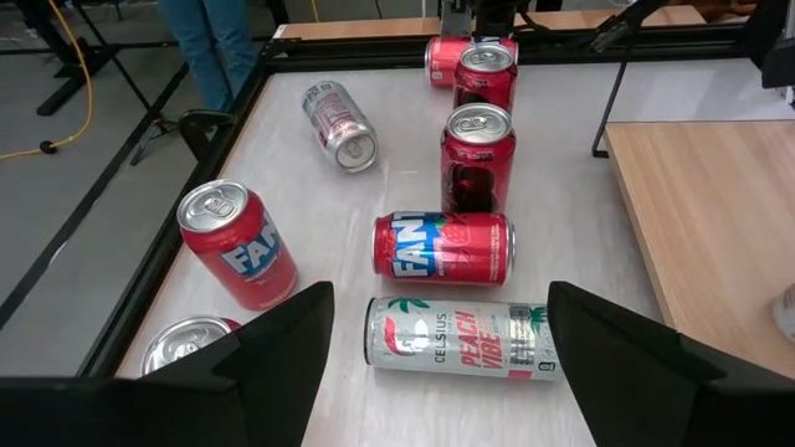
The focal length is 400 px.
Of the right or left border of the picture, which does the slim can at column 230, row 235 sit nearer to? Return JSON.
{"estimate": "left"}

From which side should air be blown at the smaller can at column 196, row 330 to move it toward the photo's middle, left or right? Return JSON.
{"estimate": "left"}

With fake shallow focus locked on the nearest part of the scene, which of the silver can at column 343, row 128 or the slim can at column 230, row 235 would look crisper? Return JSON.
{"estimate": "the slim can"}

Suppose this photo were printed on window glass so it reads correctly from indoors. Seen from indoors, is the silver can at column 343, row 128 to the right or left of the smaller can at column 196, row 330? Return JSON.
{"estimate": "right"}

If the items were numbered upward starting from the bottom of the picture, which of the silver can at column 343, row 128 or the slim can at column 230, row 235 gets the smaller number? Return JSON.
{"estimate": "the slim can"}

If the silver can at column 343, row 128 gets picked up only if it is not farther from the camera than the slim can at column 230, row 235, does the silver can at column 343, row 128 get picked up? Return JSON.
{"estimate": "no"}

